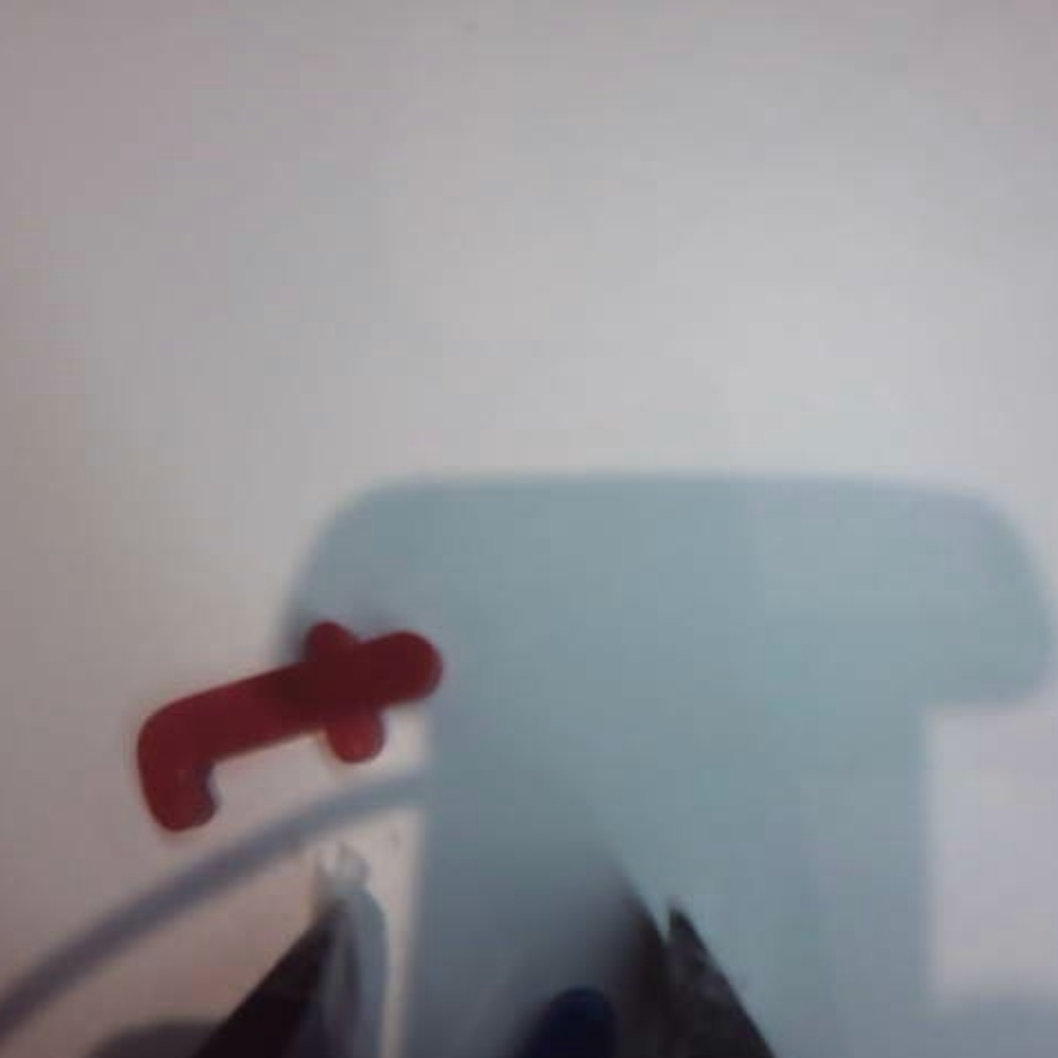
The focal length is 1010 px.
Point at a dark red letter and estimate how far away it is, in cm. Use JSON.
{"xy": [285, 716], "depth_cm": 10.5}
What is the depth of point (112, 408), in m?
0.12
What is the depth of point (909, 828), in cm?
10.8
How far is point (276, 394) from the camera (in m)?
0.12
